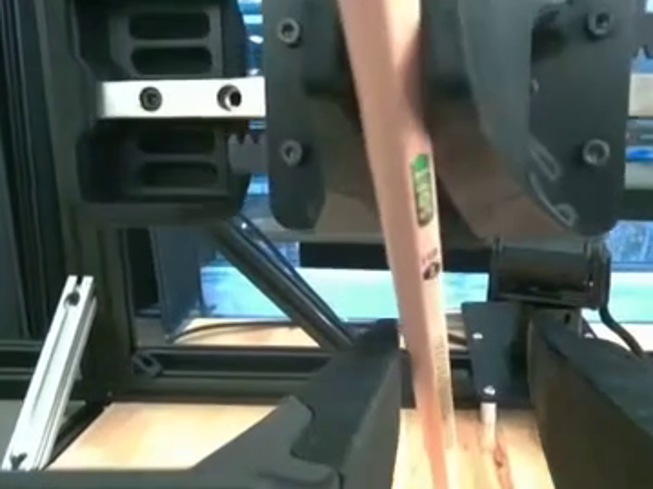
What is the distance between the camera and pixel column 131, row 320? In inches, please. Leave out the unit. 19.9
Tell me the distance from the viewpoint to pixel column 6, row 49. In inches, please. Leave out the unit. 90.2
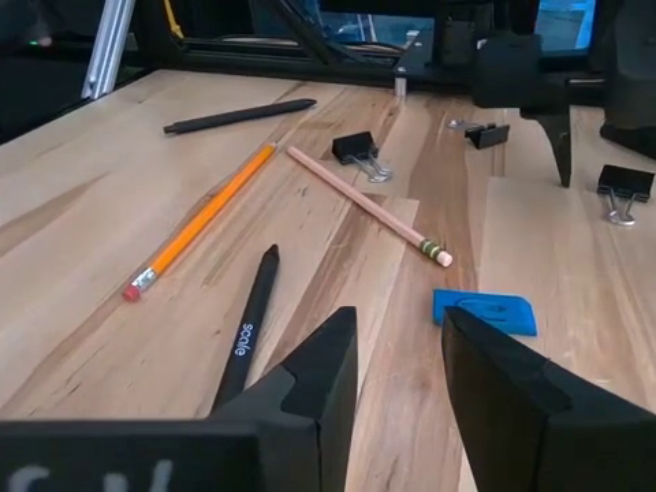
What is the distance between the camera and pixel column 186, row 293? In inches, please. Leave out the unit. 9.4
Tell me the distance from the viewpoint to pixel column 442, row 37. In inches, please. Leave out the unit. 17.3
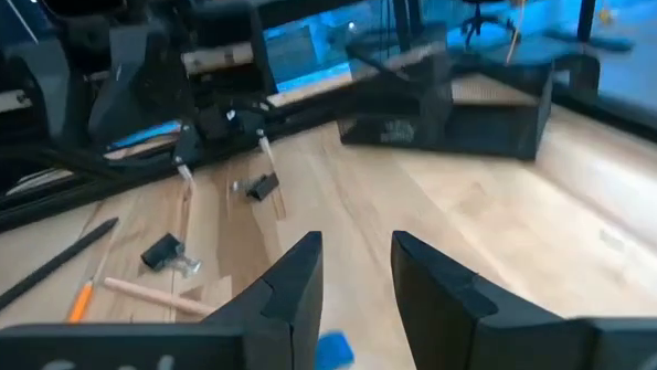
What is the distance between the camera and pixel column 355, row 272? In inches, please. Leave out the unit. 10.2
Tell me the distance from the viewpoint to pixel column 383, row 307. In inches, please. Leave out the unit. 9.0
